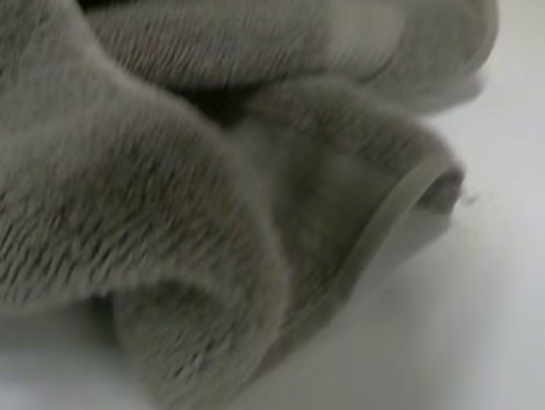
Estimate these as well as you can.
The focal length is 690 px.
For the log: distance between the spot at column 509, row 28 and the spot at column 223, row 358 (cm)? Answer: 40.5 cm
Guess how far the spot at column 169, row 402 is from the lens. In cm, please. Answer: 19.3 cm
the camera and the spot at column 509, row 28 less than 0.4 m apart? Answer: no
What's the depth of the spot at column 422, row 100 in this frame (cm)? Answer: 37.2 cm
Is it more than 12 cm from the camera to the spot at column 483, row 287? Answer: yes
